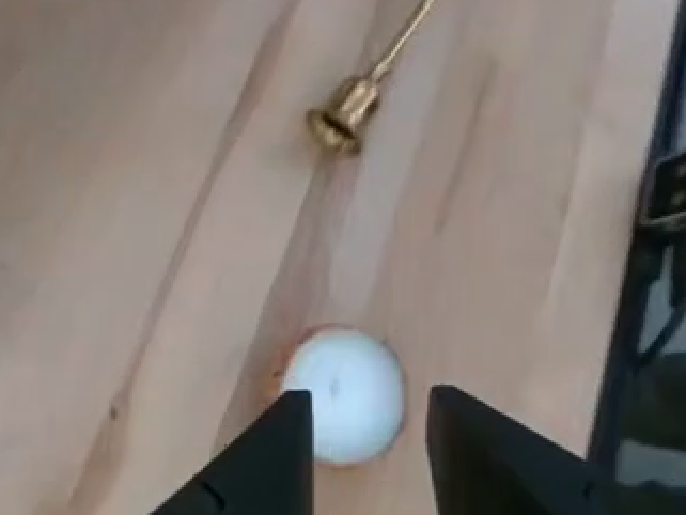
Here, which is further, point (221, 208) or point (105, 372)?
point (221, 208)

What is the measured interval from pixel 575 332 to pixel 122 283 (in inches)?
9.26

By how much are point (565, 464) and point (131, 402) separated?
0.784 ft

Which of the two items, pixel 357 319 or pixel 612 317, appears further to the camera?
pixel 612 317

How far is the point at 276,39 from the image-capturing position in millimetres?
352

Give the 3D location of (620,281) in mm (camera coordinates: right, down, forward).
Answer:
(154, 14, 395)

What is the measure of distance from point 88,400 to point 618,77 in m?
0.352

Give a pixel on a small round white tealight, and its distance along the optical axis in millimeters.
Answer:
[345, 392], 288 millimeters

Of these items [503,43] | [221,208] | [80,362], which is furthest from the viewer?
[503,43]

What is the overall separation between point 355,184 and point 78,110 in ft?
0.443

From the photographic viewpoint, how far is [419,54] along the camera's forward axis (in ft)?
1.252

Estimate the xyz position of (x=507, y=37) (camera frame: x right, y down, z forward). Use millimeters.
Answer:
(93, -125, 406)

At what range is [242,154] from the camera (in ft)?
1.081

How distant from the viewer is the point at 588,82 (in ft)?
1.380

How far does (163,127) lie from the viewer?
0.319 m

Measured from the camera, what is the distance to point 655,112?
434 mm

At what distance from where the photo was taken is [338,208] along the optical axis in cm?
34.1

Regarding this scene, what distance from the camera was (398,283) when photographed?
13.52 inches
